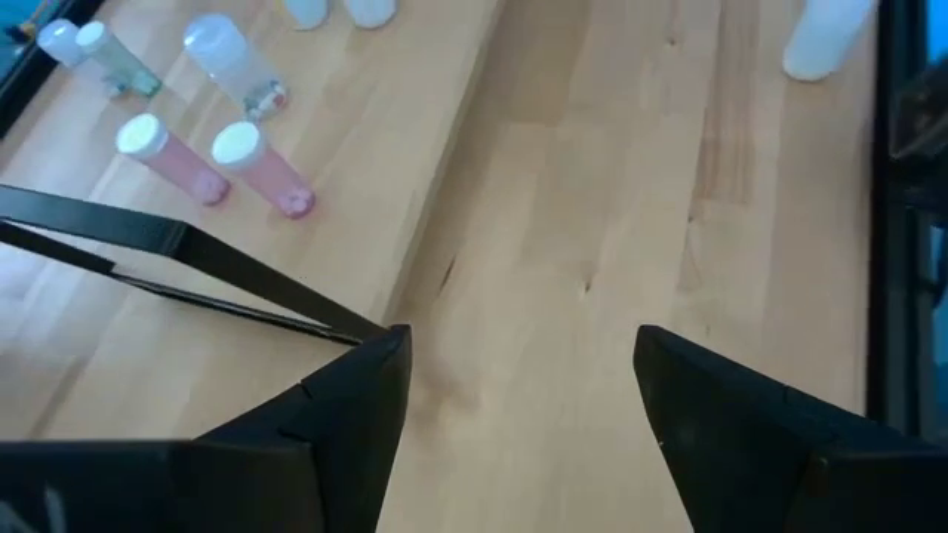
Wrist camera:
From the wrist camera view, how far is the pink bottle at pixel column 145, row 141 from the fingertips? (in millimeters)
260

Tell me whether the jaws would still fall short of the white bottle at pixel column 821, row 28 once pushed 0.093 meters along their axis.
yes

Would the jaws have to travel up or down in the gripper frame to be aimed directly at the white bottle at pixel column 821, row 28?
up

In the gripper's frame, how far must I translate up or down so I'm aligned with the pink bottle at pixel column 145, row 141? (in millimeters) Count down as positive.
-34

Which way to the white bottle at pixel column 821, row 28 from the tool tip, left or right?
right

